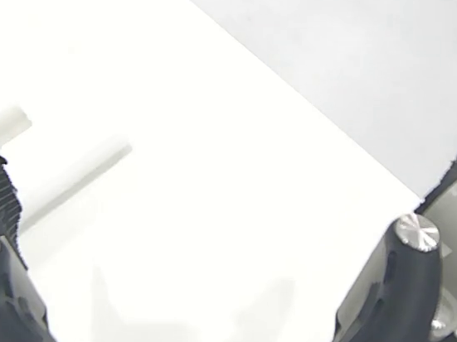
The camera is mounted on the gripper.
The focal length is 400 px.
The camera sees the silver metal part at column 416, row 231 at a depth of 0.08 meters.
